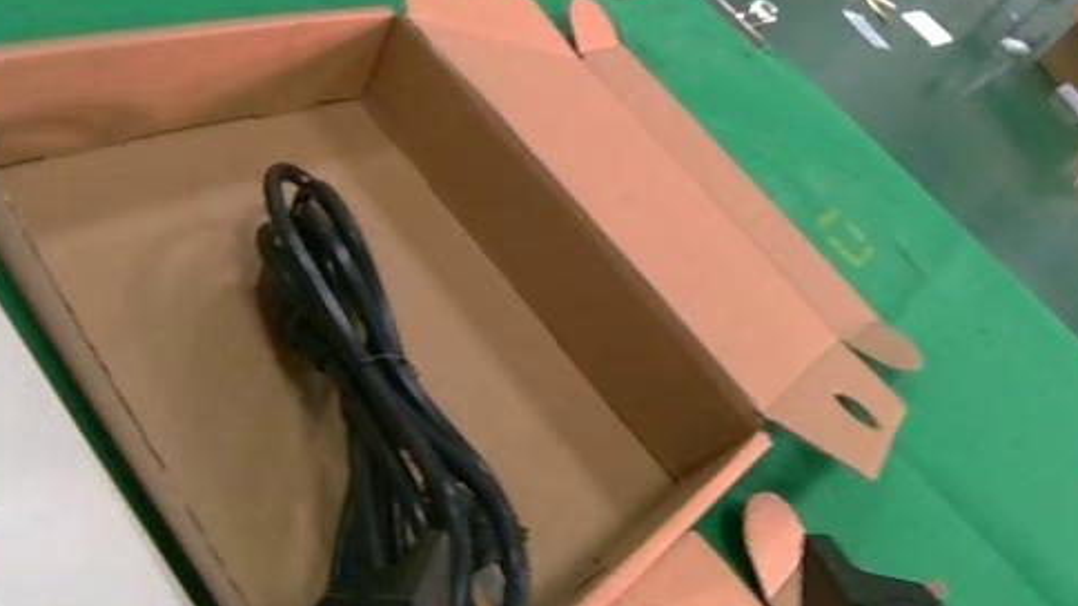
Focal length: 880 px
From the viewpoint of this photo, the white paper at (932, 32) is 366.2 cm away.
